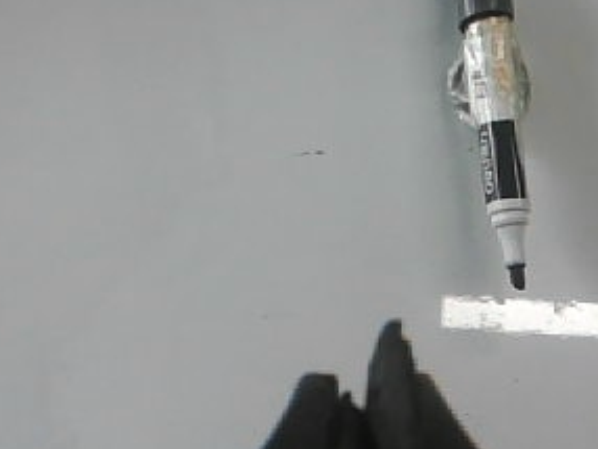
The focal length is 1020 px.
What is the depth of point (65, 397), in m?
0.36
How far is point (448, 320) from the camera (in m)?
0.37
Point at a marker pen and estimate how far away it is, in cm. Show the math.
Pixel: (492, 113)
Edge pixels: (452, 102), (527, 102)
Size in pixels = 527 − 452 = 75 px
True size ≈ 2.8 cm
Depth = focal length × true size ÷ size in pixels = 1020 × 2.8 ÷ 75 = 38.1 cm
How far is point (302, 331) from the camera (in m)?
0.37
